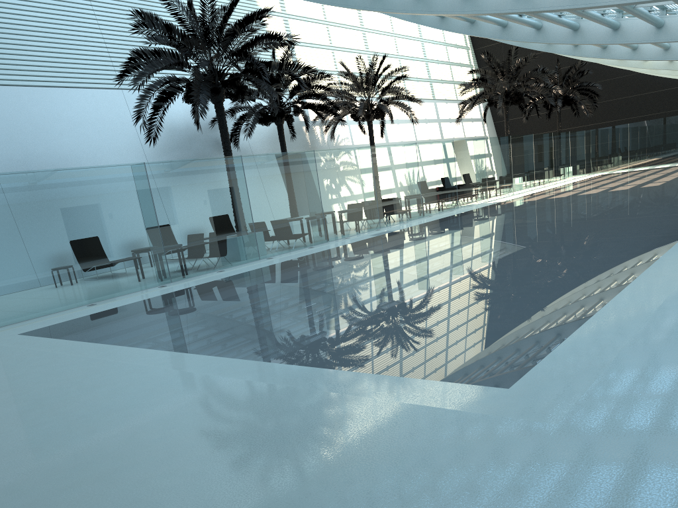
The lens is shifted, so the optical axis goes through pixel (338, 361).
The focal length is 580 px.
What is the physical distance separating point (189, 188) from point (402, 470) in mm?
11768

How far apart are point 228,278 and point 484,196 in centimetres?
1612

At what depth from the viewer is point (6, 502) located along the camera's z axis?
362cm

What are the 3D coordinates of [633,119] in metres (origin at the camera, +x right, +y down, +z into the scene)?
(18.12, -14.91, 35.55)

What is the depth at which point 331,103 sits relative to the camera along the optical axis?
20.9 m

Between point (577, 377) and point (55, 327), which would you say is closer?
point (577, 377)

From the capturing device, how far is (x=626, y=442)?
3248 millimetres

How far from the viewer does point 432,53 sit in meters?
35.7

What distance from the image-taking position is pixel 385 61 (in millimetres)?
31673

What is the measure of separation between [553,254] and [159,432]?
7.82 meters

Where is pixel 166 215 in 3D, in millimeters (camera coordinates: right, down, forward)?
(-3881, -3274, 12988)

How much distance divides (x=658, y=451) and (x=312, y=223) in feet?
47.9

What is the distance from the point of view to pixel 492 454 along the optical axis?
3327 mm

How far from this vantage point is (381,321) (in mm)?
6985

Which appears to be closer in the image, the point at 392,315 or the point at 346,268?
the point at 392,315

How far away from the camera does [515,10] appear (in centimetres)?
964

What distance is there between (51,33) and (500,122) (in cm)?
3099

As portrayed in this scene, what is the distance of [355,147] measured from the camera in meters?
18.1

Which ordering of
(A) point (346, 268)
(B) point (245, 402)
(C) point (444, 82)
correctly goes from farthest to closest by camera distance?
(C) point (444, 82), (A) point (346, 268), (B) point (245, 402)

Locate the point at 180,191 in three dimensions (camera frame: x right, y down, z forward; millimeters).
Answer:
(-3631, -3893, 13218)

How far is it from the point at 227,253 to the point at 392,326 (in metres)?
8.75

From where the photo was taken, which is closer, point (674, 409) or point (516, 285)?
point (674, 409)

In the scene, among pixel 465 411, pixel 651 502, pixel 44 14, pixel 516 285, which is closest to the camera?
pixel 651 502
